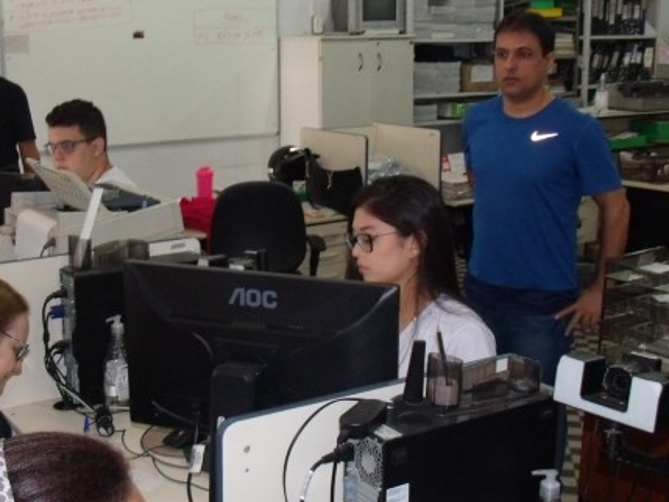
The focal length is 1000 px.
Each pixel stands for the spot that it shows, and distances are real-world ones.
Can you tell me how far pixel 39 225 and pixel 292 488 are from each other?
1.51 meters

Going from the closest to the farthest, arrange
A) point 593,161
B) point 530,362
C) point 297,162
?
point 530,362 → point 593,161 → point 297,162

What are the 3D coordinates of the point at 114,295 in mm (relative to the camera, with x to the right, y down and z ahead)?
(-537, 109, 2420)

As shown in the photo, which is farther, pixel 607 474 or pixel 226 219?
pixel 226 219

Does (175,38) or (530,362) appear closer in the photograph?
(530,362)

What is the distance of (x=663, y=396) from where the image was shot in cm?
170

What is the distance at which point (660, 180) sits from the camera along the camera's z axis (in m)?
6.10

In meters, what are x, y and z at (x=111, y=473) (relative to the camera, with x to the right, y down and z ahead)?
(-0.27, 0.27, 1.18)

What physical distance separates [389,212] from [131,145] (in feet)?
13.5

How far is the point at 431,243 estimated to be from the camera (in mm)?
2309

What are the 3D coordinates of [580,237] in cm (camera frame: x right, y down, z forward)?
(159, -9, 670)

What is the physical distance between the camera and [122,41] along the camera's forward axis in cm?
593

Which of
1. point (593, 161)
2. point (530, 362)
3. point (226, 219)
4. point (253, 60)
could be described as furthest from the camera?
point (253, 60)

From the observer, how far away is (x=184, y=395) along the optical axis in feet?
6.53

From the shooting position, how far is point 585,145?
3.03 meters

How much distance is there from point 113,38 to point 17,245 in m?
3.19

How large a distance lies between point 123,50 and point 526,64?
345cm

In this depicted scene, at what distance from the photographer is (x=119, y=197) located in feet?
9.52

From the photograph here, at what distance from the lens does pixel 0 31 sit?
550 centimetres

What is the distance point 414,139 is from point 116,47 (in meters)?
1.88

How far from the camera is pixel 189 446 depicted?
7.64ft

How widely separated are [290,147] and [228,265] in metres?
3.15
